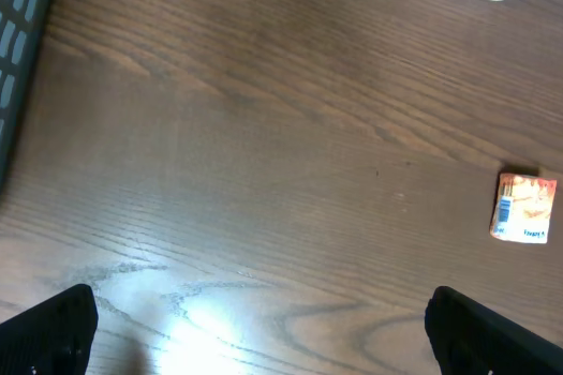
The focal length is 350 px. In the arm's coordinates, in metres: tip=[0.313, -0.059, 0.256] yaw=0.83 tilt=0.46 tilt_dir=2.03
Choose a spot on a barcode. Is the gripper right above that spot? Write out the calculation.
Barcode: at (505, 204)
Spot straight below the gripper: (211, 207)
Offset right in the image ≈ 0.332 m
Offset up in the image ≈ 0.003 m
Image right, in the arm's axes = (cos(yaw), sin(yaw)) = (cos(0.83), sin(0.83)) = (0.675, 0.738)
Image up, in the arm's axes = (-sin(yaw), cos(yaw)) = (-0.738, 0.675)
Move = offset right × image right + offset up × image up = 0.332 × (0.675, 0.738) + 0.003 × (-0.738, 0.675) = (0.222, 0.247) m
Goal = tip + move = (0.313, -0.059) + (0.222, 0.247) = (0.535, 0.188) m
Length of the move = √(0.222² + 0.247²) = 0.332 m
Lined up (within 0.02 m)? 0.332 ≥ 0.02, so no
